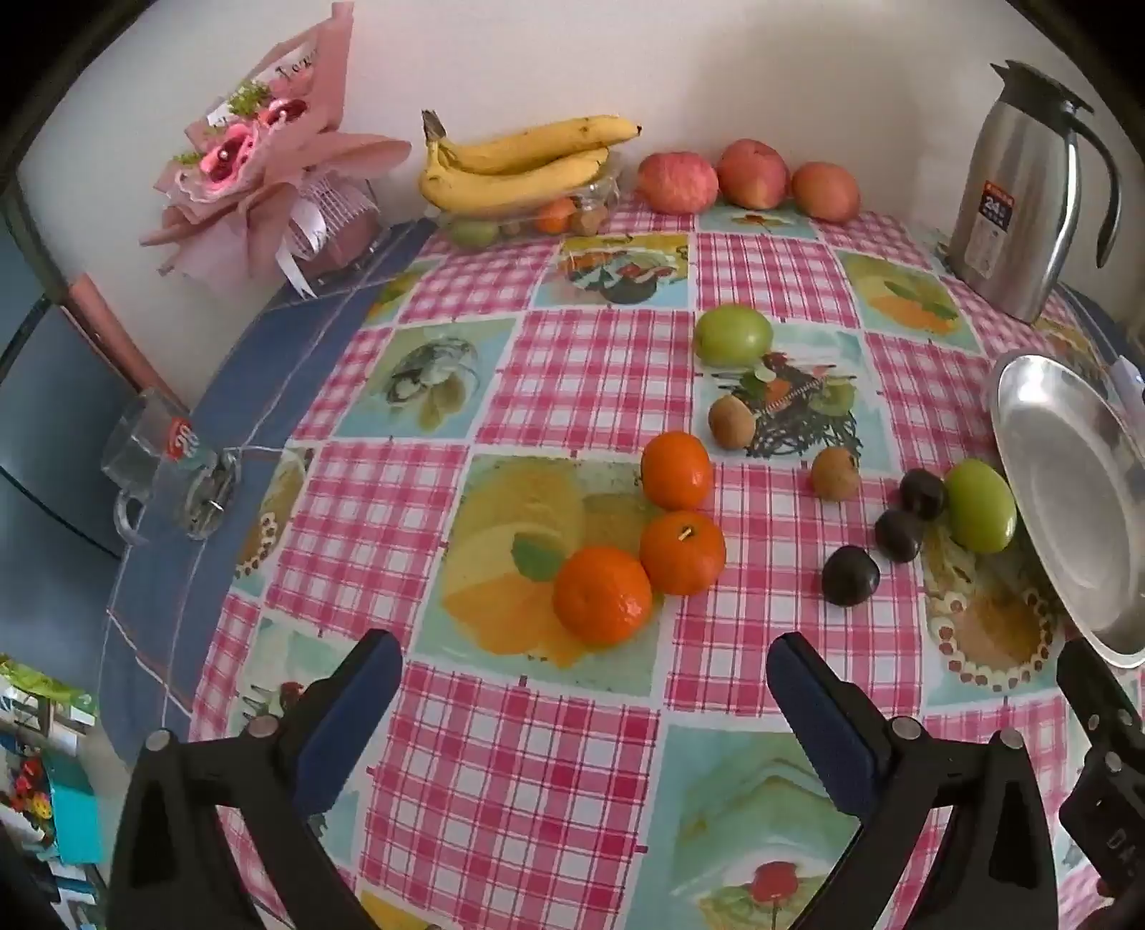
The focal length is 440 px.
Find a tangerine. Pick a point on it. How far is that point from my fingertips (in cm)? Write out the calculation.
Where the fingertips would meet: pixel (579, 617), depth ≈ 13.1 cm
Tangerine: pixel (602, 592), depth ≈ 16.3 cm
Ahead = object depth − fingertip depth = 16.3 − 13.1 = 3.2 cm
Right of the fingertips ≈ 0.8 cm
Down from the fingertips ≈ -0.1 cm
Straight-line distance = √(ahead² + right² + down²) = √(3.2² + 0.8² + (-0.1)²) = 3.3 cm
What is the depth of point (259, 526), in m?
0.256
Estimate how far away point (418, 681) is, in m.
0.188
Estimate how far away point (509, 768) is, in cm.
16.2
